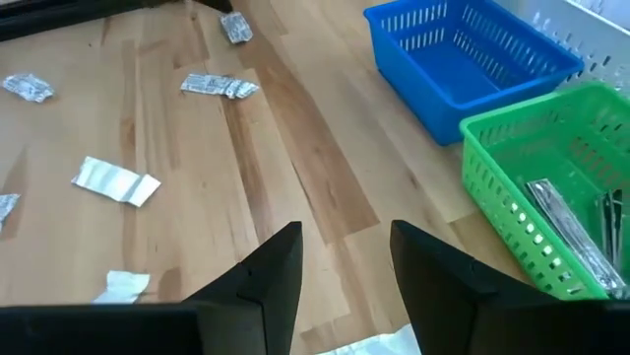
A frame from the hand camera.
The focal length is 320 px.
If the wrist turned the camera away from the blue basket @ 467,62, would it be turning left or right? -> Left
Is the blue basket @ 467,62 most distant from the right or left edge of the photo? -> Left
